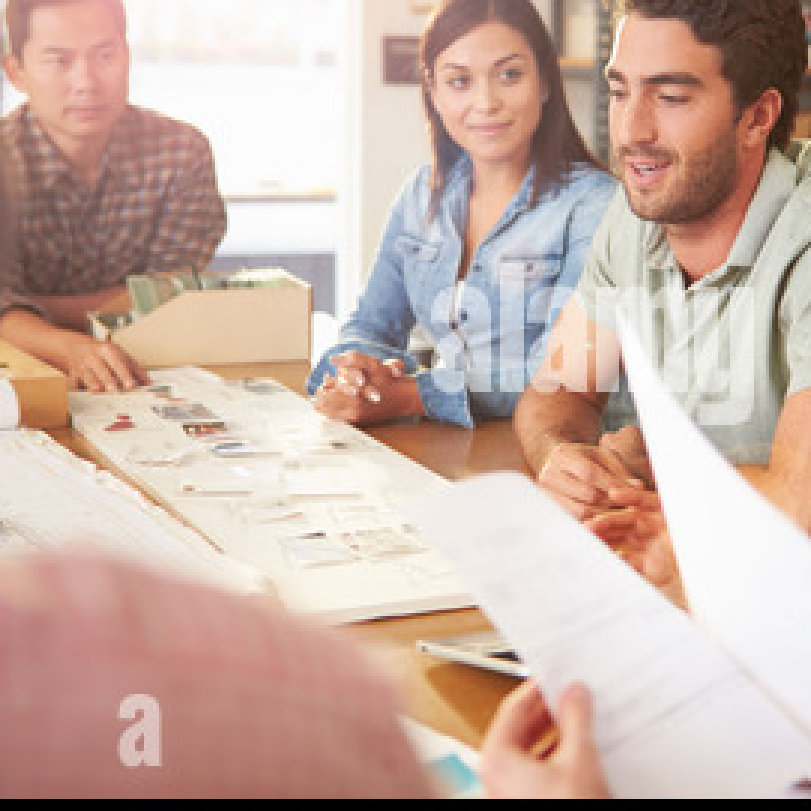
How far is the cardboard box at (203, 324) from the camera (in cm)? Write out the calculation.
Edges: (93, 328), (313, 316)
Actual size ≈ 38.3 cm
Size in the image = sqrt((313 - 93)^2 + (328 - 316)^2) = 220 px
Focal length ≈ 1390 px
Depth = focal length * actual size / size in the image = 1390 * 38.3 / 220 = 242.0 cm
